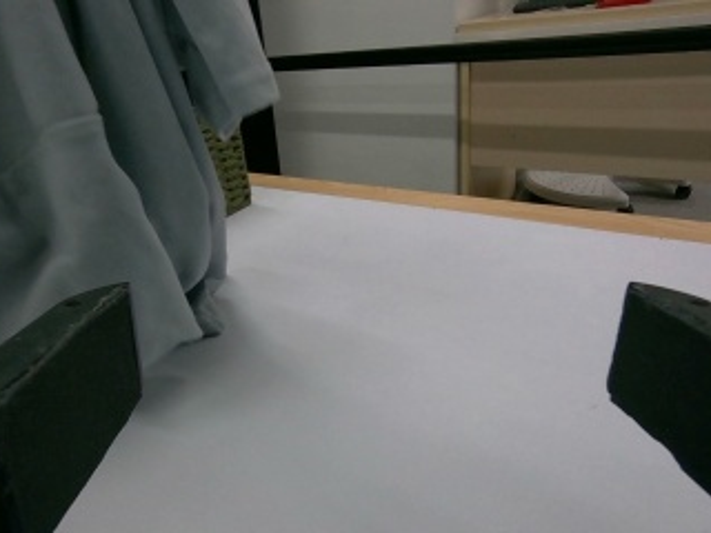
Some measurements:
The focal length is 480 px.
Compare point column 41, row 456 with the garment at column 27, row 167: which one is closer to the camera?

Point column 41, row 456 is closer.

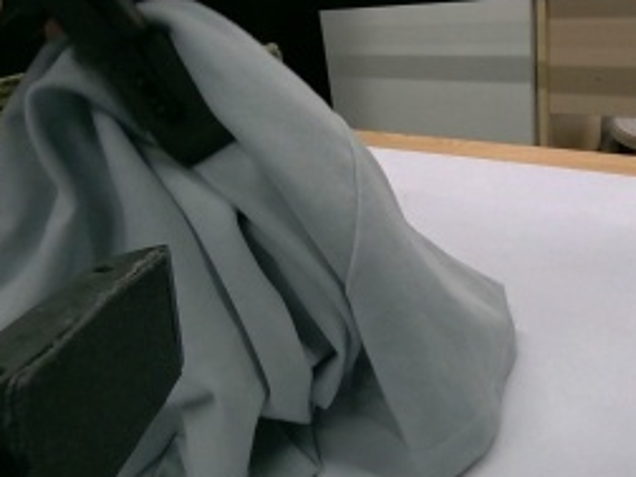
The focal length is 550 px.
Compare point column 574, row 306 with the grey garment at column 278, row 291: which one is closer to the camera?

The grey garment at column 278, row 291 is closer.

